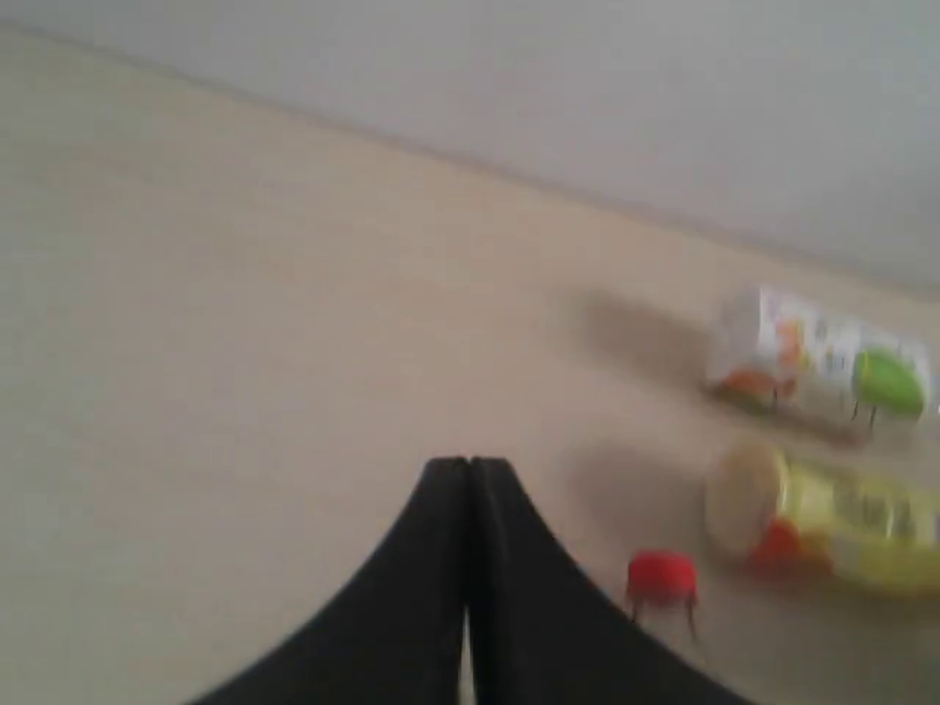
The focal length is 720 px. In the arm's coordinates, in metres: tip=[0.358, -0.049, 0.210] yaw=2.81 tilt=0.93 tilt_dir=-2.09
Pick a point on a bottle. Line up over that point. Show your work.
Bottle: pixel (787, 356)
Going straight down, the gripper lands at: (335, 666)
Offset right in the picture ≈ 0.238 m
Offset up in the picture ≈ 0.165 m
Picture right, in the arm's axes = (cos(yaw), sin(yaw)) = (cos(2.81), sin(2.81)) = (-0.946, 0.326)
Picture up, in the arm's axes = (-sin(yaw), cos(yaw)) = (-0.326, -0.946)
Move = offset right · picture right + offset up · picture up = 0.238 · (-0.946, 0.326) + 0.165 · (-0.326, -0.946) = (-0.279, -0.079) m
New position = tip + move = (0.358, -0.049) + (-0.279, -0.079) = (0.079, -0.128) m
Length of the move = √((-0.279)² + (-0.079)²) = 0.290 m
Lined up before moving (within 0.02 m)? 0.290 ≥ 0.02, so no
